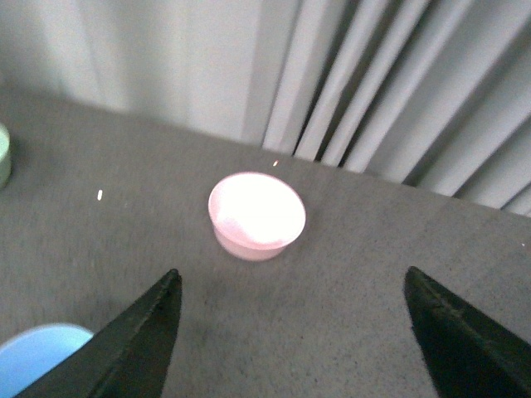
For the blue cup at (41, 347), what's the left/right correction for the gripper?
Left: 164 millimeters.
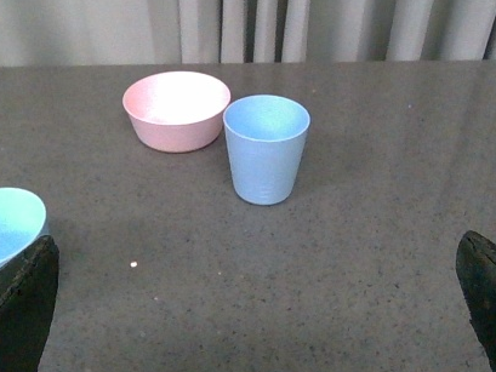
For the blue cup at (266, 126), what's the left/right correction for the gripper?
Right: 39 millimeters.
